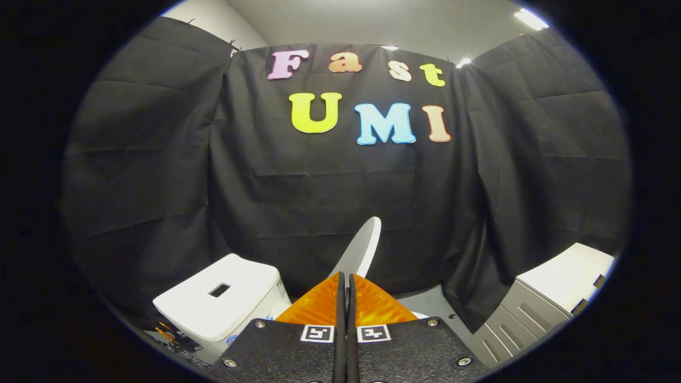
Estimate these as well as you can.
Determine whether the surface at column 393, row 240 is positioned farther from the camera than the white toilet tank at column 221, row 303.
Yes.
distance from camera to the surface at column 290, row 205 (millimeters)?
1104 millimeters.
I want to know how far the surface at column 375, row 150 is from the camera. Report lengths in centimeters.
114.9 centimeters.
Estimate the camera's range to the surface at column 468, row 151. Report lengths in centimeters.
110.1 centimeters.
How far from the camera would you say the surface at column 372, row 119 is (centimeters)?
115.9 centimeters.
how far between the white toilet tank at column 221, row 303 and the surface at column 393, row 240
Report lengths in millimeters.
1027 millimeters.
